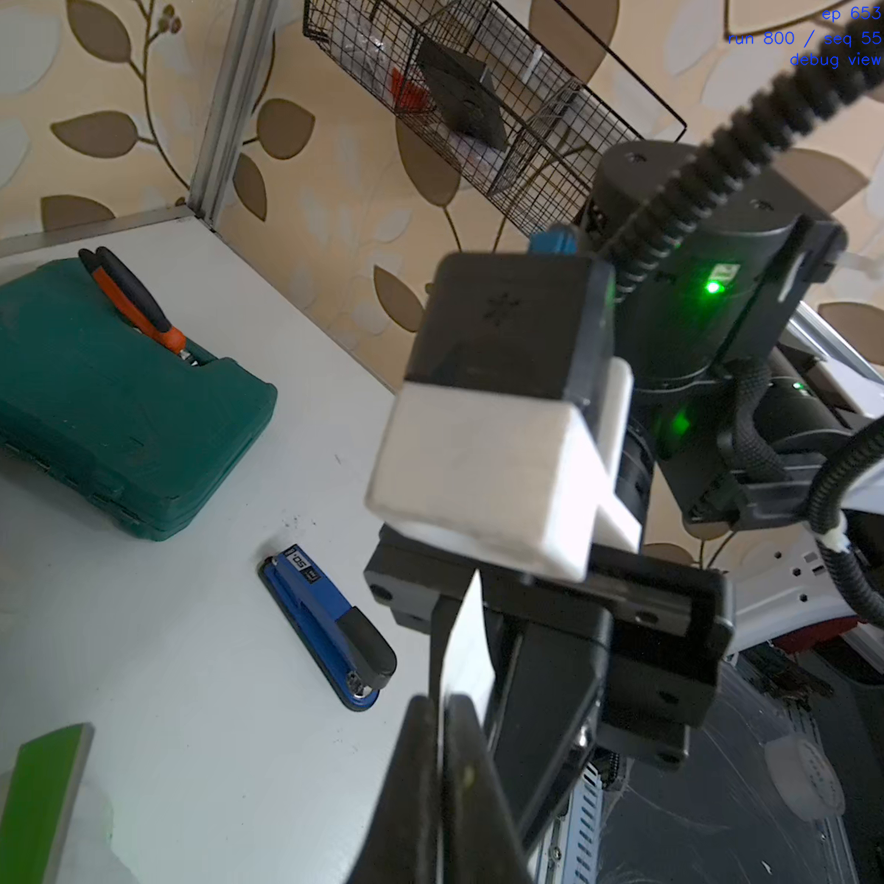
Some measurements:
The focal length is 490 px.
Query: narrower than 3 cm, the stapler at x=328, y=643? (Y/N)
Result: N
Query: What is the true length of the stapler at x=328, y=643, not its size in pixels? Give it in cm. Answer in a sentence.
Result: I make the stapler at x=328, y=643 about 14.7 cm.
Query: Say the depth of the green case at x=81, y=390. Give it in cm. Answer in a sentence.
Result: It's 41.5 cm away.
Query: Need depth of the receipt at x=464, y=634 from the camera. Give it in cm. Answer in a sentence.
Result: That's 9.6 cm.
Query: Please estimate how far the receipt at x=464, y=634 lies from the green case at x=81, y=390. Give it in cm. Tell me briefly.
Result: Best guess: 45.1 cm.
